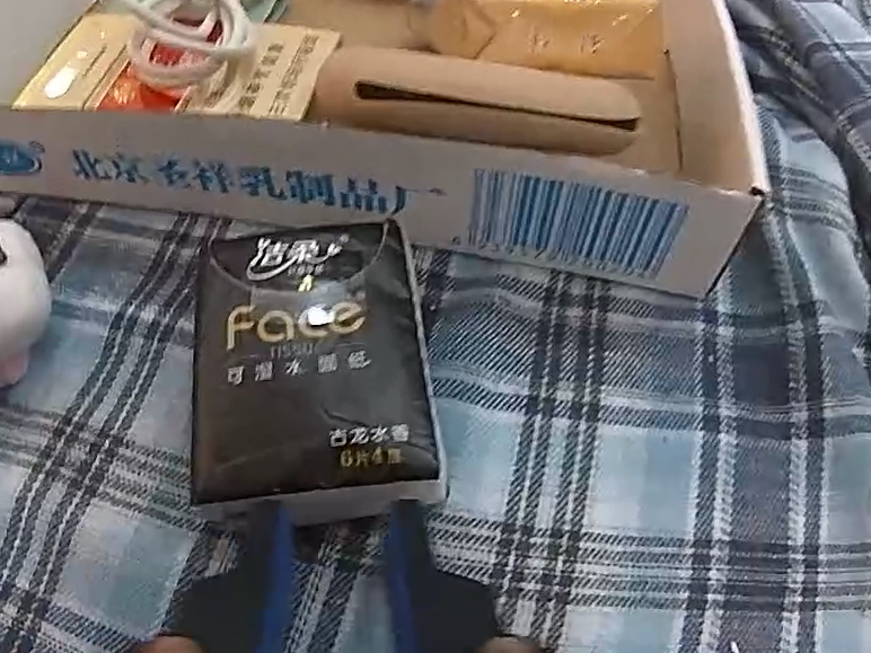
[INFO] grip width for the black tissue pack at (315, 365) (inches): 2
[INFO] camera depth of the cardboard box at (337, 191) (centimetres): 16
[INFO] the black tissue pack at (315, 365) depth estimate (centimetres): 13
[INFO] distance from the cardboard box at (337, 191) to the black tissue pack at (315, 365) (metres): 0.05
